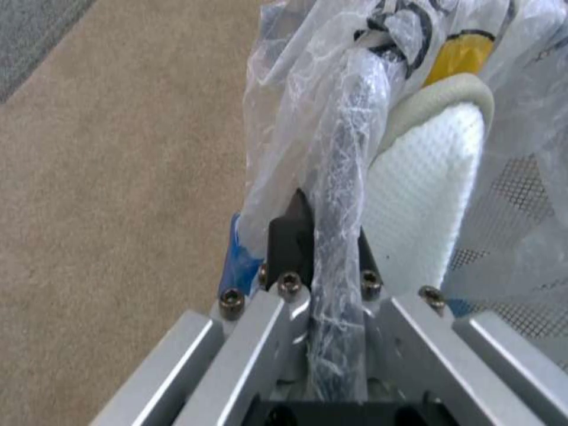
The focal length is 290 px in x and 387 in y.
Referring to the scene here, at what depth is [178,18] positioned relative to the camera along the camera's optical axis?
21.18 inches

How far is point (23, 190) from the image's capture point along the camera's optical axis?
397 mm

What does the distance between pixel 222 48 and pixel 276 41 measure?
427 millimetres

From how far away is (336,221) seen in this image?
0.092 metres

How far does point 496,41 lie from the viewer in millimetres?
131

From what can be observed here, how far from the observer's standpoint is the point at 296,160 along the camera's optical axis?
0.401 feet

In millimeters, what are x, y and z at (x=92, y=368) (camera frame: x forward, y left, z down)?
(338, 226, 136)

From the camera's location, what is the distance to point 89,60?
483 millimetres

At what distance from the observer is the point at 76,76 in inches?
18.50

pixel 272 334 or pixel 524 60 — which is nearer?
pixel 272 334

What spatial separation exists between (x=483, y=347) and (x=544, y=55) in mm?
138

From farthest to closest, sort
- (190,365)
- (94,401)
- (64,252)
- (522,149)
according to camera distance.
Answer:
(64,252), (94,401), (522,149), (190,365)

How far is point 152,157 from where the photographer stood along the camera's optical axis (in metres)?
0.438

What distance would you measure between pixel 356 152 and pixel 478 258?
18.1cm

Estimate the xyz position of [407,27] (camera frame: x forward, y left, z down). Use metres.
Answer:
(0.098, -0.042, -0.048)

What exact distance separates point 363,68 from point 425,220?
0.241 ft

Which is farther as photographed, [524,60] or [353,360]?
[524,60]

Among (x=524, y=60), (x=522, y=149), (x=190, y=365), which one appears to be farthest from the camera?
(x=522, y=149)

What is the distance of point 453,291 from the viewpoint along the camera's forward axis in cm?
23.3

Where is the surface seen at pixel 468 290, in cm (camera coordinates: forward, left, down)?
(22.6, -14.5, 4.5)

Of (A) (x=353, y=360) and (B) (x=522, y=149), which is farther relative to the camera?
(B) (x=522, y=149)

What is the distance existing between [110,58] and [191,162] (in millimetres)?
214

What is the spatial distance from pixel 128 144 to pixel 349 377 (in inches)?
17.85
